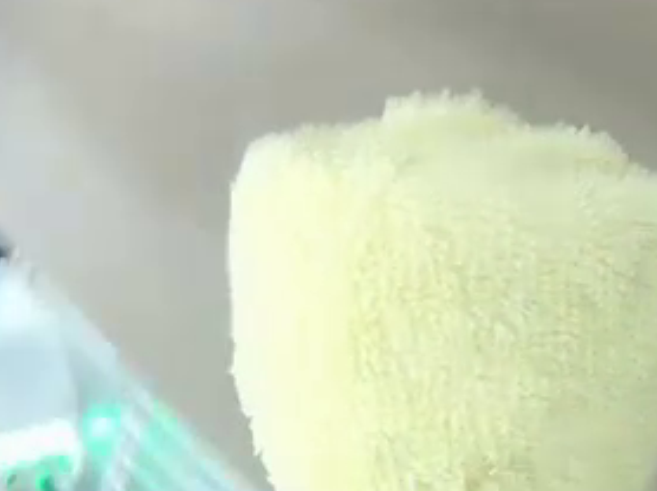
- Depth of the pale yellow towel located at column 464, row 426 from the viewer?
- 11 cm
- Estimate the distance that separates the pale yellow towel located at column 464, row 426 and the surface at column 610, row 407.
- 2 cm
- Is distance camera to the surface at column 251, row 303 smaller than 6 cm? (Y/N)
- N
